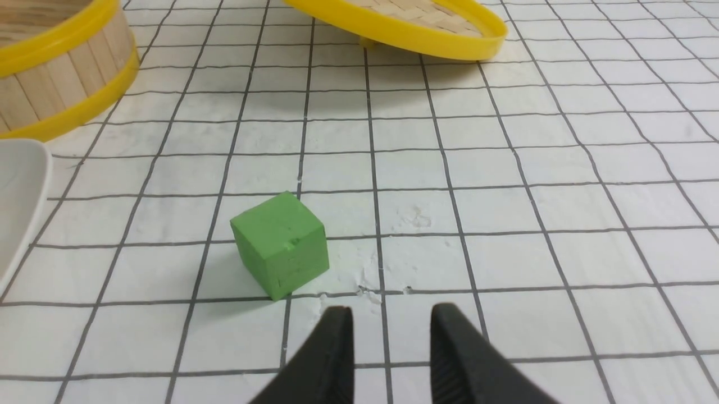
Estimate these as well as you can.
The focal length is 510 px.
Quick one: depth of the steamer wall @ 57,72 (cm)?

31.7 cm.

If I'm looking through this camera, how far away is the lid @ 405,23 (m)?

0.309 m.

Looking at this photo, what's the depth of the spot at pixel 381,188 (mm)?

298 mm.

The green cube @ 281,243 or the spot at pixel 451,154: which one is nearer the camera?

The green cube @ 281,243.

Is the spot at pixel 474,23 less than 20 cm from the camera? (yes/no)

No.

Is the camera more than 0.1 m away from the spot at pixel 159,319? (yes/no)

Yes.

